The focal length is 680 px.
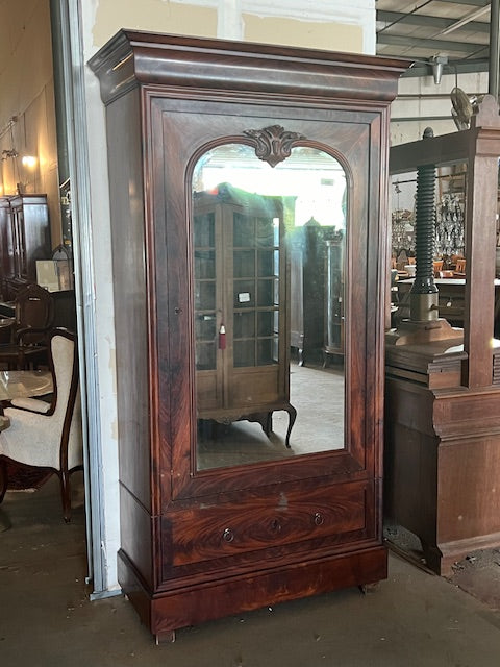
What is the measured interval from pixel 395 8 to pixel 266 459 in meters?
7.33

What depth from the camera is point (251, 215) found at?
8.12ft

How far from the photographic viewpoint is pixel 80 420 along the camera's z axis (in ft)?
11.6

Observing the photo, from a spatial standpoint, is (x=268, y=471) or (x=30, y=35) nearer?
(x=268, y=471)

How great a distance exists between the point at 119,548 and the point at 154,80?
1848mm

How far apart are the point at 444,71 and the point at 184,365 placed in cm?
949

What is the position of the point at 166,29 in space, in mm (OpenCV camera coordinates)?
(-331, -1198, 2674)

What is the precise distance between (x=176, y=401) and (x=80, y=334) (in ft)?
1.94

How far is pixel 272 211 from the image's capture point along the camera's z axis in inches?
98.6

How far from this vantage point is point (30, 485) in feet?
13.6

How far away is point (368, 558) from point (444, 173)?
29.5ft

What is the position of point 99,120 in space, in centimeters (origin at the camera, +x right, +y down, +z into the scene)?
(-58, -83, 263)

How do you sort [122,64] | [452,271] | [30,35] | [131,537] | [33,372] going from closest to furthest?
[122,64] < [131,537] < [33,372] < [452,271] < [30,35]

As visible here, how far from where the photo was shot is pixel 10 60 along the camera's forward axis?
11906 mm

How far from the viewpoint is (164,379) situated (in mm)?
2340

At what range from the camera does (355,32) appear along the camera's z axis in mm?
2955

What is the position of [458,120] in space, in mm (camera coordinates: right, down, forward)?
(1025, -1046, 3328)

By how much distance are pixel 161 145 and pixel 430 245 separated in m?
1.56

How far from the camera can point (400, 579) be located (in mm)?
2908

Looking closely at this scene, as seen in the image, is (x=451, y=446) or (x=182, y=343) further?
(x=451, y=446)

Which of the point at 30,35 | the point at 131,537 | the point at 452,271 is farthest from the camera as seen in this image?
the point at 30,35

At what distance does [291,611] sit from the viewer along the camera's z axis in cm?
268

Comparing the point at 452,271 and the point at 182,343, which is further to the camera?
the point at 452,271
